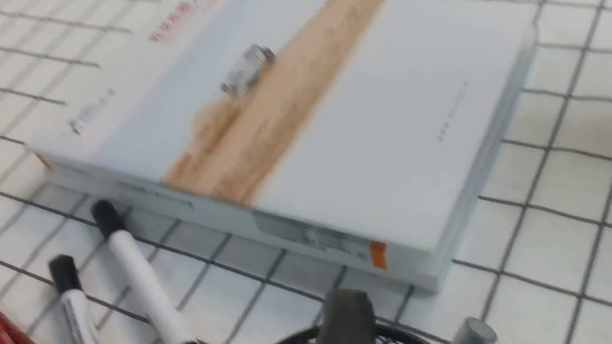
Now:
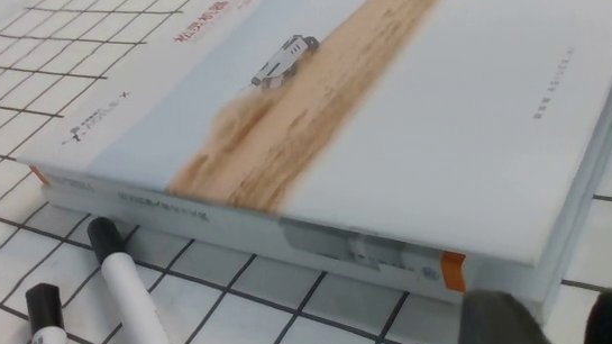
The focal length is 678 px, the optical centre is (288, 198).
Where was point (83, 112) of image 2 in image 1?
[76, 106]
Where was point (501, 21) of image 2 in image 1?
[418, 51]
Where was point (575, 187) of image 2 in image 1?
[462, 194]
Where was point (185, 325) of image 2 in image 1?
[180, 289]
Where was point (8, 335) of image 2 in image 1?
[34, 295]
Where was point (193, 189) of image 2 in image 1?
[183, 183]
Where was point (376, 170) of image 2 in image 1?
[324, 176]
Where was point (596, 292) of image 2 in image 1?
[475, 269]
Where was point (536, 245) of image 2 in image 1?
[432, 239]
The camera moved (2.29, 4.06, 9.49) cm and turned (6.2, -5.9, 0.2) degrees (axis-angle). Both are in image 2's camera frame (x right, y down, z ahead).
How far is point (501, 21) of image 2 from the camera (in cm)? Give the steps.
In image 1: (418, 51)
Lens distortion: small
Without the rotation = (418, 51) rotated by (-6.2, 5.9, -0.2) degrees = (489, 123)
Disparity in y = 123 - 21 = 102 px
Pixels from centre = 123 - 198 = -75 px
Depth = (focal length * move down - pixels from centre * move ahead) / disparity = (678 * 4.06 - (-75) * 9.49) / 102 = (2752.68 - (-711.75)) / 102 = 3464.43 / 102 = 34.0 cm
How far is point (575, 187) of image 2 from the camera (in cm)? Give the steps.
In image 1: (462, 194)
Lens distortion: small
Without the rotation = (462, 194) rotated by (-6.2, 5.9, -0.2) degrees = (540, 268)
Disparity in y = 268 - 187 = 81 px
Pixels from centre = 268 - 198 = 70 px
Depth = (focal length * move down - pixels from centre * move ahead) / disparity = (678 * 4.06 - 70 * 9.49) / 81 = (2752.68 - 664.3) / 81 = 2088.38 / 81 = 25.8 cm
